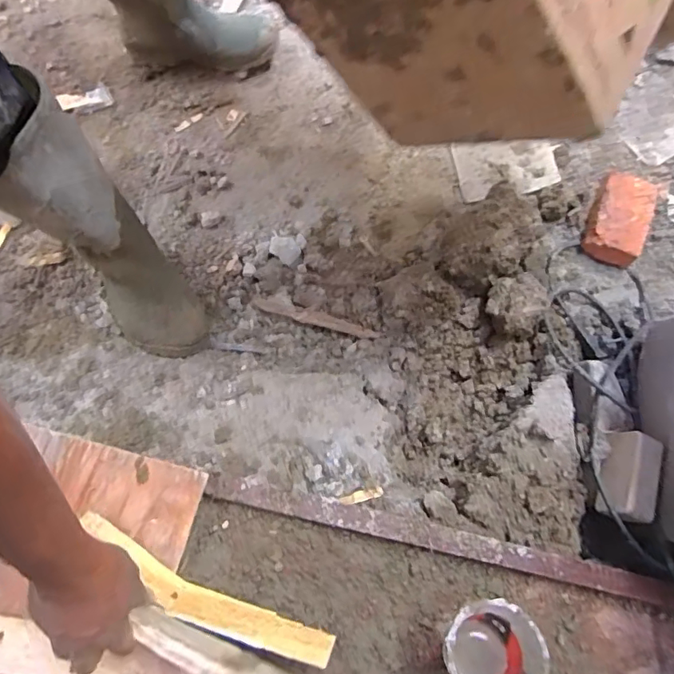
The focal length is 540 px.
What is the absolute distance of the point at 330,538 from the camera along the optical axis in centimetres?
62.0

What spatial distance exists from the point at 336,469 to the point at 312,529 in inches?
3.71

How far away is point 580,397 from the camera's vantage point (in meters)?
0.74

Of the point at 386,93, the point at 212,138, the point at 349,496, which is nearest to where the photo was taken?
the point at 386,93

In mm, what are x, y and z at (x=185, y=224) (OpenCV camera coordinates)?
(-251, -187, 900)

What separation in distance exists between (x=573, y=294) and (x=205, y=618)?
68.7 centimetres

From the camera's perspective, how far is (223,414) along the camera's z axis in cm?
69.4

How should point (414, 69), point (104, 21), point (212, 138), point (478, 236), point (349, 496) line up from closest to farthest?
point (414, 69)
point (349, 496)
point (478, 236)
point (212, 138)
point (104, 21)

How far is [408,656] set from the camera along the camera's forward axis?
577 millimetres

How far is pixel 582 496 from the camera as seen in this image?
707 millimetres

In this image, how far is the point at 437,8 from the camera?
441mm

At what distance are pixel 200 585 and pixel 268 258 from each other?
1.605 feet

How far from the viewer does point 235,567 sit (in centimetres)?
60.3

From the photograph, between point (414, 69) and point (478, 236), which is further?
point (478, 236)

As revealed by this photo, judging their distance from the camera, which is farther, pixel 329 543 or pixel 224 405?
pixel 224 405

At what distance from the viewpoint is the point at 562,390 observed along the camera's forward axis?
2.377 ft

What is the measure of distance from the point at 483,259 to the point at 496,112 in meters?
0.29

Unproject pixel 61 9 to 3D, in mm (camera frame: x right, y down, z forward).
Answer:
(-537, -637, 1069)

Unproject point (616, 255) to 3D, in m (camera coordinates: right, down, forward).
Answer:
(0.448, -0.131, 0.867)

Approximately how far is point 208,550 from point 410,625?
240 mm

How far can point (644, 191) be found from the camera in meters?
0.90

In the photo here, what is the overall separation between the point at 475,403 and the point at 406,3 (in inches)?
20.56

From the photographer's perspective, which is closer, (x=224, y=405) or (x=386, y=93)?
(x=386, y=93)
